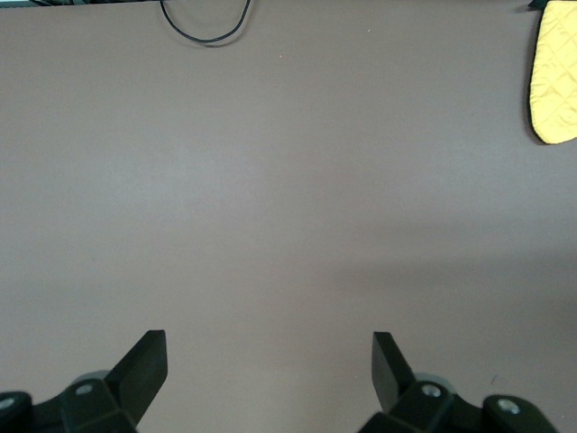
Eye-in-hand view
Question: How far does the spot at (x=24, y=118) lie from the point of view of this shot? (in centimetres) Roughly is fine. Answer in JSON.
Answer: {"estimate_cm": 61}

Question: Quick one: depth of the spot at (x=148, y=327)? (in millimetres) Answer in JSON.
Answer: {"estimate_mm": 630}

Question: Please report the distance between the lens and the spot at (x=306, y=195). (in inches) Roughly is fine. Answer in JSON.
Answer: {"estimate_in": 24}

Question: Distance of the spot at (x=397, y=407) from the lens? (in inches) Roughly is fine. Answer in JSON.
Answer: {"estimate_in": 4}

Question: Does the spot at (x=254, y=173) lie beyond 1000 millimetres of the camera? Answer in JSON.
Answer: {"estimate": false}

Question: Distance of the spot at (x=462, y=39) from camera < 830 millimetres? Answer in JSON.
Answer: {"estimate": true}

